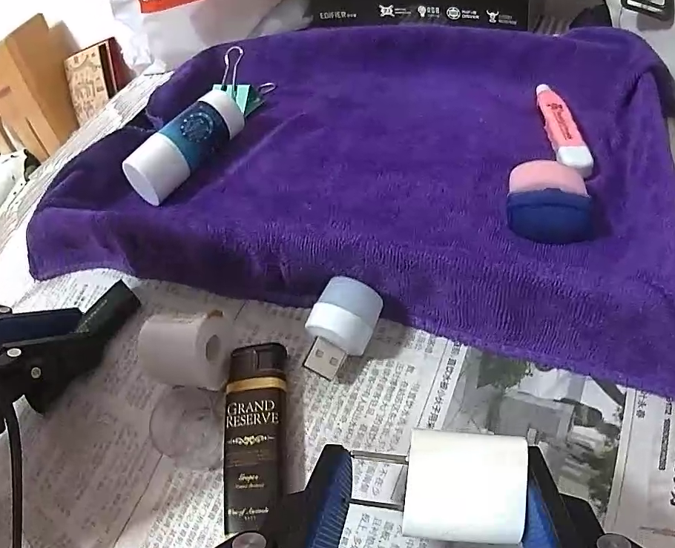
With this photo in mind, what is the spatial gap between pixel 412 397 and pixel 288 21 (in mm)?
410

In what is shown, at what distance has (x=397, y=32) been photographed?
28.5 centimetres

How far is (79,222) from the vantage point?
0.226 metres

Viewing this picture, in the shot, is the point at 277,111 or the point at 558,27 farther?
the point at 558,27

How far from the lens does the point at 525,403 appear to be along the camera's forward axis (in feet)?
0.456

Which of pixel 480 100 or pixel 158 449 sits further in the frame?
pixel 480 100

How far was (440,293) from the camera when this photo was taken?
147mm

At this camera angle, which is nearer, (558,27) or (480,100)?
(480,100)

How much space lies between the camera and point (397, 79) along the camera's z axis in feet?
0.958

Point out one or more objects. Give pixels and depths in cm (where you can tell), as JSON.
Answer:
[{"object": "white tape roll", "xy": [185, 345], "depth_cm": 15.8}, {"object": "USB night light", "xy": [342, 315], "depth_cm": 15.6}, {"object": "clear glass", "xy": [185, 430]}, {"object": "black Grand Reserve lighter", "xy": [251, 438], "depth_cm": 14.5}, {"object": "white charger plug", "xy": [464, 490], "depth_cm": 9.1}]

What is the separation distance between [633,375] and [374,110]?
0.703 ft

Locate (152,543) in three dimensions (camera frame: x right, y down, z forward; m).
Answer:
(-0.073, 0.093, 0.136)

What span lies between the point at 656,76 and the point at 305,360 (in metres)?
0.246

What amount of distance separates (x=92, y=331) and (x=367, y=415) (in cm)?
14.4

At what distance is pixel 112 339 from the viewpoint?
210mm

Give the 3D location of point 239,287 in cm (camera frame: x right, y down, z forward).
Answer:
(-4.3, 0.5, 19.6)

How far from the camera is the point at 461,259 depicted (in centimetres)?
13.7

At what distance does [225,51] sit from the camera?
13.66 inches
